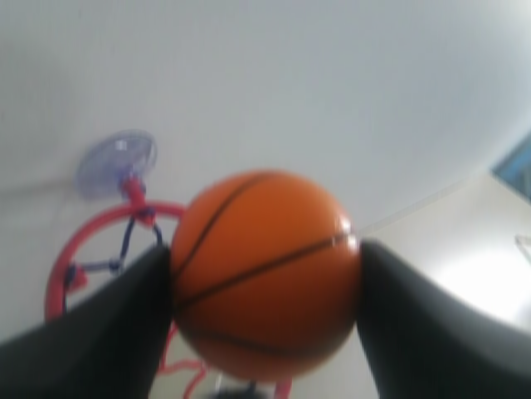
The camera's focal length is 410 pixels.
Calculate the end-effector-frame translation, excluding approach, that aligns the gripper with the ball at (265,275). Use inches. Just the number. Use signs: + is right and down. (0.0, -0.6)
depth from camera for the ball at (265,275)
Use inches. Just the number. 3.9
